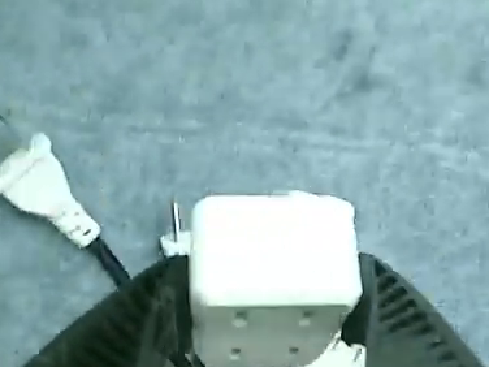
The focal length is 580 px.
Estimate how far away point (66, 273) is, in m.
0.209
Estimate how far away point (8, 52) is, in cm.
19.4
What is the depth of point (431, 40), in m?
0.246
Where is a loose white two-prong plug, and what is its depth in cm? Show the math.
Location: (34, 188)
Edges: (10, 155), (84, 248)
Size in the image = sqrt((84 - 10)**2 + (248 - 155)**2) = 119 px
Physical size ~ 4.0 cm
Distance = focal length * physical size / size in the image = 580 * 4.0 / 119 = 19.5 cm
